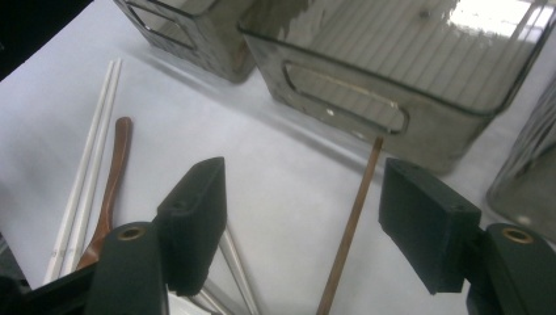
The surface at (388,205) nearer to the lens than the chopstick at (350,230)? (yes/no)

yes

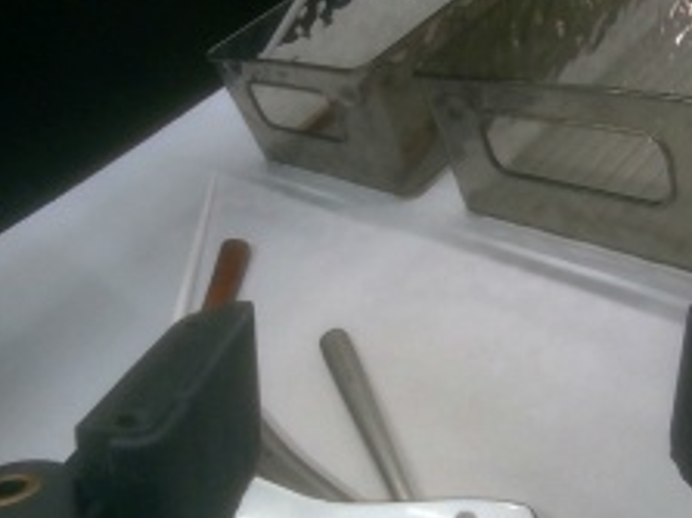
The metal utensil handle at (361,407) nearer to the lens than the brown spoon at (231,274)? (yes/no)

yes

